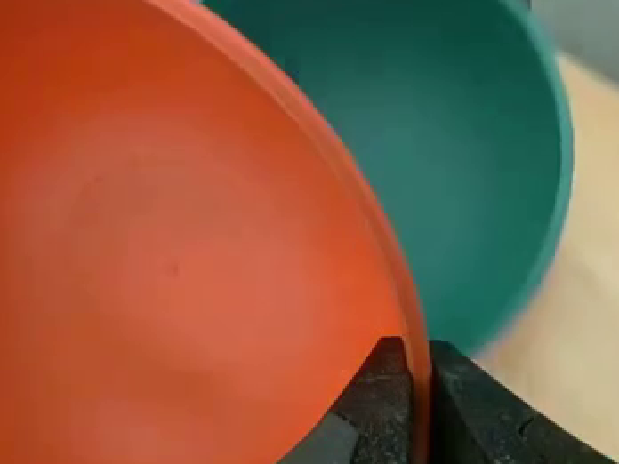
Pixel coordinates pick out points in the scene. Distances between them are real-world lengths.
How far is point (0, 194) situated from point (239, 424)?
0.08 m

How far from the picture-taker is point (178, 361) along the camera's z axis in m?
0.15

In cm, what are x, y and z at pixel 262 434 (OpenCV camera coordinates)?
(-1.1, 4.8, 13.6)

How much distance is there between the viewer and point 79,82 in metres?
0.12

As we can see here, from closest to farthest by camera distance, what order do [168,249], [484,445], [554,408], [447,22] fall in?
[484,445] → [168,249] → [447,22] → [554,408]

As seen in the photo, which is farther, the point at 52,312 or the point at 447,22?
the point at 447,22

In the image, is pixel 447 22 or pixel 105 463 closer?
pixel 105 463

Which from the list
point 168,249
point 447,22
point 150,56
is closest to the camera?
point 150,56

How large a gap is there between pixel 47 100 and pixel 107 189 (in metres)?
0.02

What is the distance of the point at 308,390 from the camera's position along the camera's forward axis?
12.8cm

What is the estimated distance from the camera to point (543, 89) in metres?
0.17

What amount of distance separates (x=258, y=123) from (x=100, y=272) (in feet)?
0.21

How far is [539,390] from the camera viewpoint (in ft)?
0.83

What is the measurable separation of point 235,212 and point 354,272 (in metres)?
0.03

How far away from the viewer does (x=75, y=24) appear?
11.1 centimetres

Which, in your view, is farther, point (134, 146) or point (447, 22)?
point (447, 22)

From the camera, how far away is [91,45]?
0.11 metres

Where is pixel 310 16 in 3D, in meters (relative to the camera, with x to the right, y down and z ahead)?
(0.001, -0.081, 0.224)

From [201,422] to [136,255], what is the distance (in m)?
0.04

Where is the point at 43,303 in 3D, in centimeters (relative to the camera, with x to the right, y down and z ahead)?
(-6.7, 1.8, 15.1)

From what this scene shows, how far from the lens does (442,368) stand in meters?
0.09

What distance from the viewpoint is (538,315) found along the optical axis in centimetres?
26.1

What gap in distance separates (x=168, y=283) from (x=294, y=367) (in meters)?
0.04
